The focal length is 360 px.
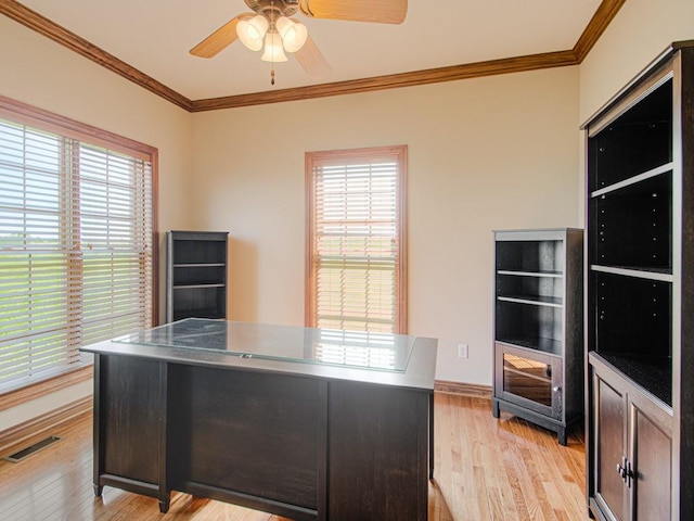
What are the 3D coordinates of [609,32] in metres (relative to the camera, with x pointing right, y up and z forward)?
(1.86, 1.61, 2.54)

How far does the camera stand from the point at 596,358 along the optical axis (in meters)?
1.74

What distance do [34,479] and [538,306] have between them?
12.4 ft

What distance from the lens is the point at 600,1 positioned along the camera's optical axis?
96.2 inches

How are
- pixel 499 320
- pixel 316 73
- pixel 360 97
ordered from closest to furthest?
pixel 316 73, pixel 499 320, pixel 360 97

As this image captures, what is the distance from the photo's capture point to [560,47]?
298 centimetres

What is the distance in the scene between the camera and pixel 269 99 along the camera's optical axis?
12.7 ft

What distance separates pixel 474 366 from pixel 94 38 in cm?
425

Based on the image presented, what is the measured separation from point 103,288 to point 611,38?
14.7 ft

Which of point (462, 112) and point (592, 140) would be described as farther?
point (462, 112)

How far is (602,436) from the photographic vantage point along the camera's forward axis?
1731 millimetres

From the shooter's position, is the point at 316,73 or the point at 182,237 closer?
the point at 316,73

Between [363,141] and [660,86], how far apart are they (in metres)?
2.58

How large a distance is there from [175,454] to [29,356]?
166 cm

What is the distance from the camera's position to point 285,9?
1.88 meters

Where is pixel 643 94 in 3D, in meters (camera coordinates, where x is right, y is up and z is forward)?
(1.10, 0.61, 1.34)

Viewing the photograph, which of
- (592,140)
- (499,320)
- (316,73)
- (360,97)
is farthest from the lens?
(360,97)

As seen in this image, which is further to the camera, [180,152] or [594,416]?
[180,152]

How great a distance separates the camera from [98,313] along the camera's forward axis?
3.18 metres

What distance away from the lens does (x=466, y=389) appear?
340 centimetres

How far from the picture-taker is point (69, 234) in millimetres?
2947

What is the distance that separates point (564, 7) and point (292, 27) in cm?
200

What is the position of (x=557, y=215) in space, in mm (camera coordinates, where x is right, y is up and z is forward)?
(1835, 392, 3137)
